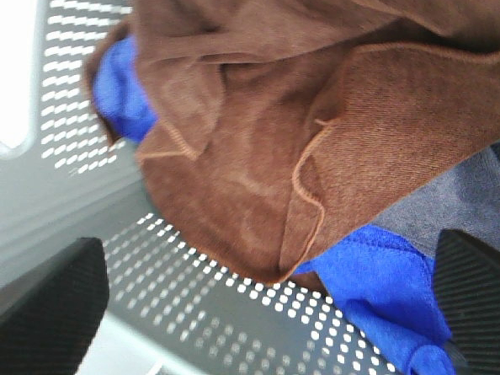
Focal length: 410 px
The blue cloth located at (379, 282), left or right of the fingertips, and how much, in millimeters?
Something like 78mm to the right.

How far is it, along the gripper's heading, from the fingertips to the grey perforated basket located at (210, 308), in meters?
The grey perforated basket located at (210, 308): 0.127m.

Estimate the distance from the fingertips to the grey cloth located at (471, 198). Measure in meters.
0.181m.

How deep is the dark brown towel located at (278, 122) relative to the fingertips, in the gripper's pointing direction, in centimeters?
Still 16.6cm.

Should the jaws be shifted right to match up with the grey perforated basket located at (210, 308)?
no

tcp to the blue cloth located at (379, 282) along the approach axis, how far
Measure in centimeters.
Something like 13.1cm.

